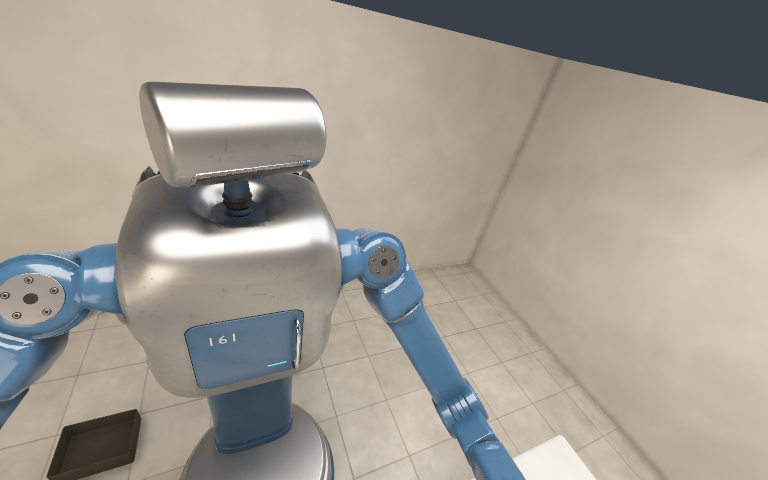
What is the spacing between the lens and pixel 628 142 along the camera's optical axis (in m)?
1.786

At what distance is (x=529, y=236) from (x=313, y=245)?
2.302 m

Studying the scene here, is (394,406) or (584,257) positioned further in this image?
(584,257)

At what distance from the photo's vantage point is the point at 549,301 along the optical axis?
232.7cm

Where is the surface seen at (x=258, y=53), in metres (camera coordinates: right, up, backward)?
(-0.582, 0.865, -1.454)

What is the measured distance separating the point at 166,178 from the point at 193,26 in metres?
1.366

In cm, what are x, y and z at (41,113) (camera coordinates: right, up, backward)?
(-141.1, 52.1, -129.1)

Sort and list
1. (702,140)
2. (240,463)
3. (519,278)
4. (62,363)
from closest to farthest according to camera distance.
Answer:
1. (240,463)
2. (702,140)
3. (62,363)
4. (519,278)

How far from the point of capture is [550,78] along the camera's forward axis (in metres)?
2.178

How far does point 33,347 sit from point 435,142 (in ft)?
6.739

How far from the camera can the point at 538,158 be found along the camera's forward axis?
7.600ft

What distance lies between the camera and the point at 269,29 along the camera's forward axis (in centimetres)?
141.8

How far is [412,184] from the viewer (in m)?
2.259

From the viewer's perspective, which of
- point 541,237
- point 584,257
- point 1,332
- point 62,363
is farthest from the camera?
point 541,237

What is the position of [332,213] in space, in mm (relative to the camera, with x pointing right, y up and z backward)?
(-351, 181, -2139)

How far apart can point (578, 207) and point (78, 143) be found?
2741 mm

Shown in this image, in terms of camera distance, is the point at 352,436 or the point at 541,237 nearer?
the point at 352,436

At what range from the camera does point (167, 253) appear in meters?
0.422

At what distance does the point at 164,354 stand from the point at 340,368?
155.6 centimetres

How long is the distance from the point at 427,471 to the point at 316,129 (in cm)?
175.6

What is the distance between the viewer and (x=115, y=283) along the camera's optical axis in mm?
441

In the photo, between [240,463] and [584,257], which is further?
[584,257]

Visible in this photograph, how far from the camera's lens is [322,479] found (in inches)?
47.84
